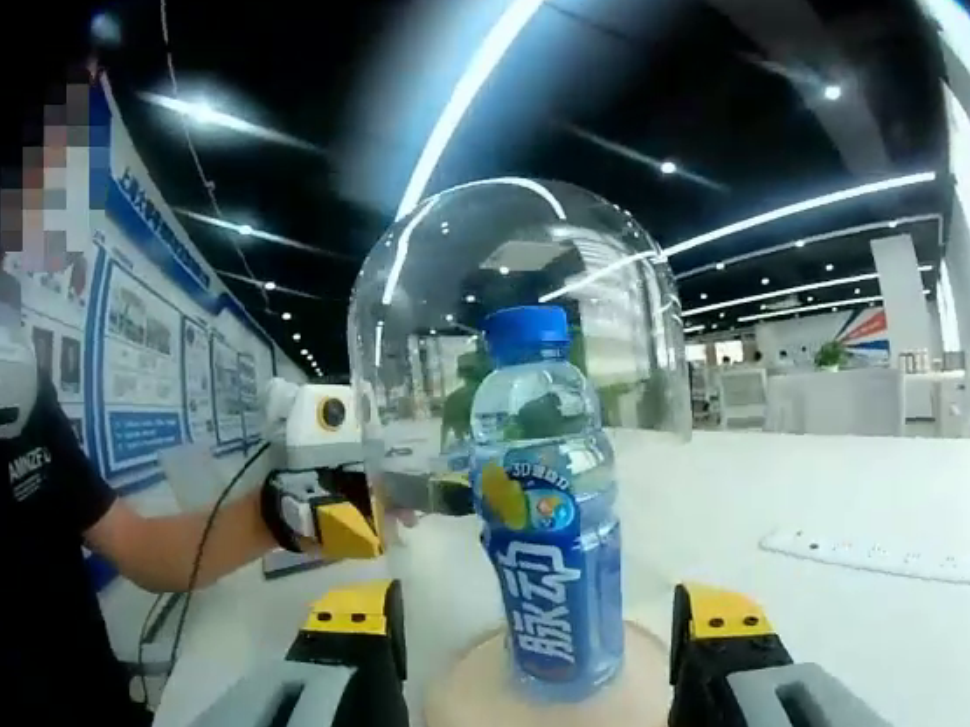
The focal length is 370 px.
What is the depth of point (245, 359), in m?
3.429
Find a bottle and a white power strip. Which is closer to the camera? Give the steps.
Bottle: pixel (556, 649), depth: about 15.2 cm
White power strip: pixel (832, 549), depth: about 26.0 cm
Compare the depths: 15.2 < 26.0
Answer: bottle
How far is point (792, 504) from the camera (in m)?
0.397
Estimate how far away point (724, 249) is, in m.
3.827
